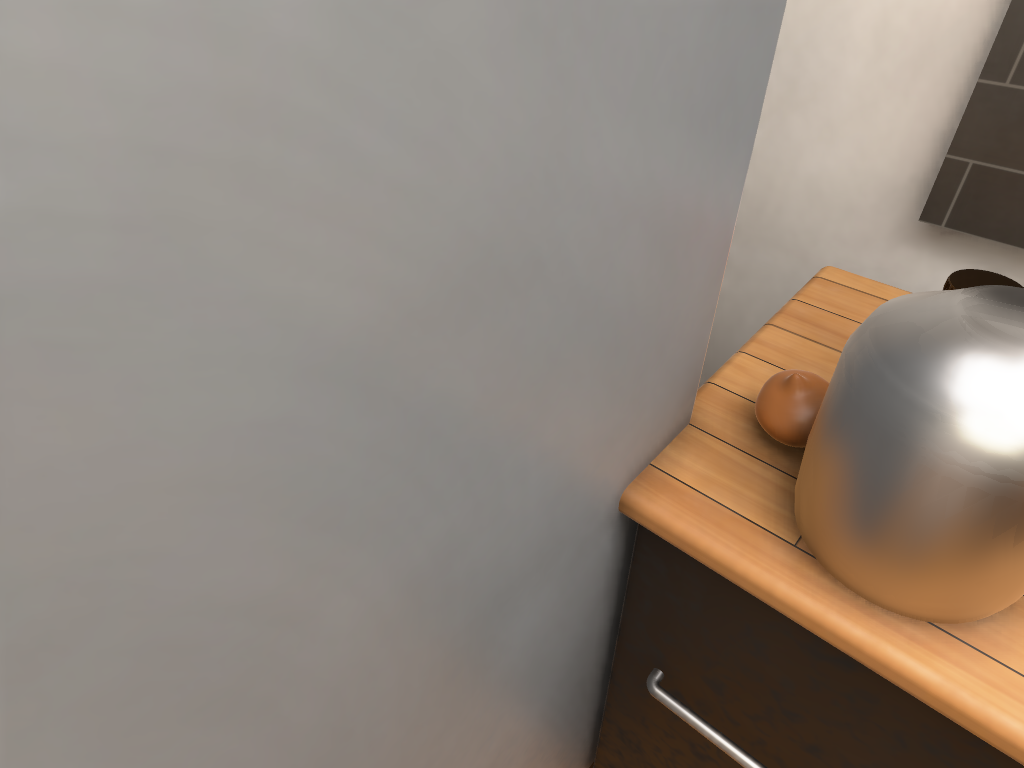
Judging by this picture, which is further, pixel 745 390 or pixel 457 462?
pixel 745 390

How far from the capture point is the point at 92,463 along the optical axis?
0.25 metres

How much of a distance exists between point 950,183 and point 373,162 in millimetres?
1196

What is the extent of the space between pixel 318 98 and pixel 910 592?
61.9 cm

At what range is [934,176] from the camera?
118.4cm

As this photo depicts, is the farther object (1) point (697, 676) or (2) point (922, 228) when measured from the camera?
(2) point (922, 228)

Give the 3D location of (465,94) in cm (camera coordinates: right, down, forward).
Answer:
(-2.2, -13.6, 30.7)

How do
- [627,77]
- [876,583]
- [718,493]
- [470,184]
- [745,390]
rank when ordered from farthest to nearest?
[745,390] → [718,493] → [876,583] → [627,77] → [470,184]

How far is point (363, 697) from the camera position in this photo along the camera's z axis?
48.2cm

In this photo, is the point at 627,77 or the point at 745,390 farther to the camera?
the point at 745,390

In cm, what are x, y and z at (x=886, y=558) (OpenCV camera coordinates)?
(33.0, 15.4, 57.4)

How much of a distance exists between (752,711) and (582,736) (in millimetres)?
419

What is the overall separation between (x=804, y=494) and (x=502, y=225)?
1.518 feet

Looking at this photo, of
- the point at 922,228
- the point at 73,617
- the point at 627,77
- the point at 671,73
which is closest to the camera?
the point at 73,617

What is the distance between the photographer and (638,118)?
428mm

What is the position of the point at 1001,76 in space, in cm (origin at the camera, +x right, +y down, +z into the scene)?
(75.7, -47.6, 100.9)

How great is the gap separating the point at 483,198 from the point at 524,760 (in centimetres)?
84.1

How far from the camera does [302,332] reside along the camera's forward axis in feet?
0.96

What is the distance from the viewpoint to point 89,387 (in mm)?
233

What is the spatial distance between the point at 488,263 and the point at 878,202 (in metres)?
1.19

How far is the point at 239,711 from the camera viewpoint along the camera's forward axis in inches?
14.87

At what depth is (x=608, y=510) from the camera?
0.72 m

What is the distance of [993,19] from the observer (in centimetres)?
102.6
